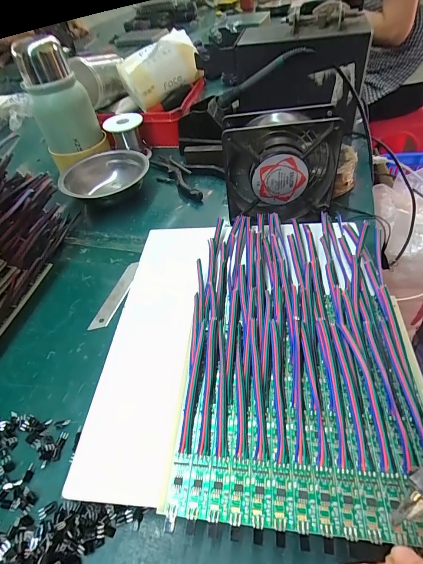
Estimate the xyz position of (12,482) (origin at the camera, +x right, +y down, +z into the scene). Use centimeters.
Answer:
(-14.5, 14.6, 23.5)

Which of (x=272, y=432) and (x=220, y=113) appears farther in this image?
(x=220, y=113)

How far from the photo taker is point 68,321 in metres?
0.335

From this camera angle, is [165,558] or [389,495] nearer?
[389,495]

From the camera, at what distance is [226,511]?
18.1cm

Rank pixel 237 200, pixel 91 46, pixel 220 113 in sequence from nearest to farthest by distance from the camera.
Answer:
pixel 237 200
pixel 220 113
pixel 91 46

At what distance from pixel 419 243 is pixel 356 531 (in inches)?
21.29

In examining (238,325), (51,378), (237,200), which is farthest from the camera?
(237,200)

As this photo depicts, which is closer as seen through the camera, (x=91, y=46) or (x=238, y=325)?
(x=238, y=325)

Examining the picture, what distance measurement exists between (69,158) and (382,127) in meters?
1.165

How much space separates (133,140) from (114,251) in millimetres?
231

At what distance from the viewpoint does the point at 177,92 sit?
606 mm

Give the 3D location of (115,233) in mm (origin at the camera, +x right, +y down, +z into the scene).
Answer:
(-126, -64, 423)

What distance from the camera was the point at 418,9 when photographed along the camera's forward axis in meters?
0.979

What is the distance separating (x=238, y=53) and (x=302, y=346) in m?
0.454

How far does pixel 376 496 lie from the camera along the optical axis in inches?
7.02

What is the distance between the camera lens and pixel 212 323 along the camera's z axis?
0.843 feet

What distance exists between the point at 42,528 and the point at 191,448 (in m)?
0.112

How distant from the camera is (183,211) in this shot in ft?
1.456

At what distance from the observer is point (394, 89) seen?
1083 mm

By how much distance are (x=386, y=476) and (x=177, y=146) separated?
0.530m

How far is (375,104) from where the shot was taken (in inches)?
42.21

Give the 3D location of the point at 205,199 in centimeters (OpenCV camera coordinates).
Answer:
(-0.8, -11.6, 45.1)
